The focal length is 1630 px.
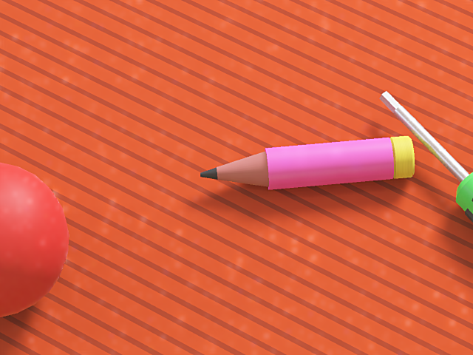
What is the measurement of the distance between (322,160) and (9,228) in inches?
5.54

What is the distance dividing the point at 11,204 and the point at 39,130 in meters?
0.092

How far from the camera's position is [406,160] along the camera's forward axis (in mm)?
696

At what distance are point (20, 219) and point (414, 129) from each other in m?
0.180

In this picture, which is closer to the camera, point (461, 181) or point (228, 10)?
point (461, 181)

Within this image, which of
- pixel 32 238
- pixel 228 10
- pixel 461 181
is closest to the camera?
pixel 32 238

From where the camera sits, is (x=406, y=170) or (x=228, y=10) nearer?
(x=406, y=170)

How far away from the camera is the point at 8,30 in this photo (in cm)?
75.4

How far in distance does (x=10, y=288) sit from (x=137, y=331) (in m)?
0.061

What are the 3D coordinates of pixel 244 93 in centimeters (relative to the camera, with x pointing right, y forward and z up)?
(0.3, 73.4, 3.8)

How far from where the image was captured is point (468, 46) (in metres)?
0.746

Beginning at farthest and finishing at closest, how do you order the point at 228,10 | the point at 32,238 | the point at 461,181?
the point at 228,10, the point at 461,181, the point at 32,238

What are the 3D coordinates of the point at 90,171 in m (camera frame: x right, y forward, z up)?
(-0.064, 0.713, 0.003)

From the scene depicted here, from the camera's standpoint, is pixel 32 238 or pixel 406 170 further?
pixel 406 170

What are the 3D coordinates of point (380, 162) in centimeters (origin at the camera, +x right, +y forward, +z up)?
(6.1, 69.5, 0.6)

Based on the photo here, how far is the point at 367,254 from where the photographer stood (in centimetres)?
68.9

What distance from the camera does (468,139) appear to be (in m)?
0.719

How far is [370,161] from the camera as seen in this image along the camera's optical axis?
695mm

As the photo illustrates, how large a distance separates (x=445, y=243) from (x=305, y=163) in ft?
0.223

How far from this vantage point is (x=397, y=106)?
71.4cm

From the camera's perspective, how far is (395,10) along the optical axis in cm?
75.8

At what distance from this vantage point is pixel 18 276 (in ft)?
2.090

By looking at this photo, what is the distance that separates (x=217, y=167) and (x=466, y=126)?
11.4 centimetres
